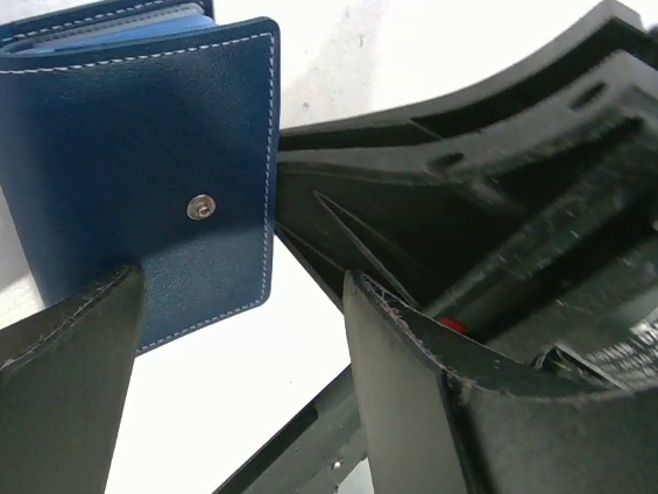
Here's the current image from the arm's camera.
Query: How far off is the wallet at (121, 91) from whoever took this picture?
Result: 11.8 cm
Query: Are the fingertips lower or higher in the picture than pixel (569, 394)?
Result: higher
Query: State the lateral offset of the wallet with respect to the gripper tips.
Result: 2.7 cm left
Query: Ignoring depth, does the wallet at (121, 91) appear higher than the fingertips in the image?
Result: yes
